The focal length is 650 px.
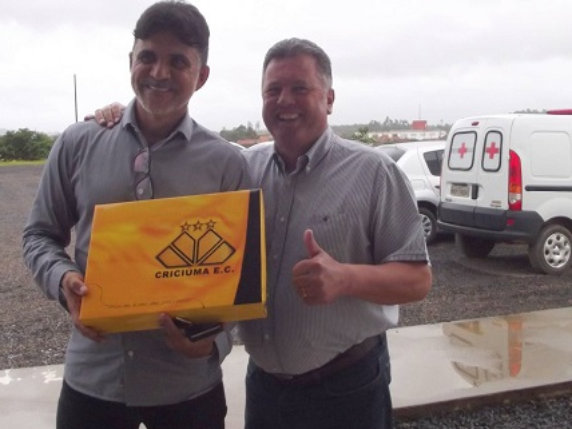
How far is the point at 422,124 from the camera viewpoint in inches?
1243

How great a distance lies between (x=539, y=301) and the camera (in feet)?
20.4

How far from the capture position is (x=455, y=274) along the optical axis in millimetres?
7451

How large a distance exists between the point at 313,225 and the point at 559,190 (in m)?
6.34

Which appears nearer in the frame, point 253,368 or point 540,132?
point 253,368

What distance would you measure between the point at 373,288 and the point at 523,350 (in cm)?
324

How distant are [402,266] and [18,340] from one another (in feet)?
13.0

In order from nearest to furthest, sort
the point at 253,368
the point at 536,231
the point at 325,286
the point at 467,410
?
1. the point at 325,286
2. the point at 253,368
3. the point at 467,410
4. the point at 536,231

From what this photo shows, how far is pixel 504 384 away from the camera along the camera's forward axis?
3.88 m

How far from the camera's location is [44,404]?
3.58 meters

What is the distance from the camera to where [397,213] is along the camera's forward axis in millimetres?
1801

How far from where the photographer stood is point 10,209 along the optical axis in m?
15.1

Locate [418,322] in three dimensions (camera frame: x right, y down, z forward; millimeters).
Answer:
(1094, 893, 5438)

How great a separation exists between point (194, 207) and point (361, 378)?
0.69 meters

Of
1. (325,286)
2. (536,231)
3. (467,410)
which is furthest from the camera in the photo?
(536,231)

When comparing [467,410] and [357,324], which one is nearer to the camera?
[357,324]

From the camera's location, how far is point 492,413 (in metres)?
3.63

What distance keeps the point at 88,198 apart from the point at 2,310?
4.51 metres

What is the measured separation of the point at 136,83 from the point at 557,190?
656 cm

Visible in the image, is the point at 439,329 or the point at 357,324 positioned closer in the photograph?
the point at 357,324

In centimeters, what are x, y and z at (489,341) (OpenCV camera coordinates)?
(145, 91, 473)

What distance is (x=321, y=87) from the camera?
6.09 feet

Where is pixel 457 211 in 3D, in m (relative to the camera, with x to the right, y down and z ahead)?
(2.02, -0.03, 7.79)
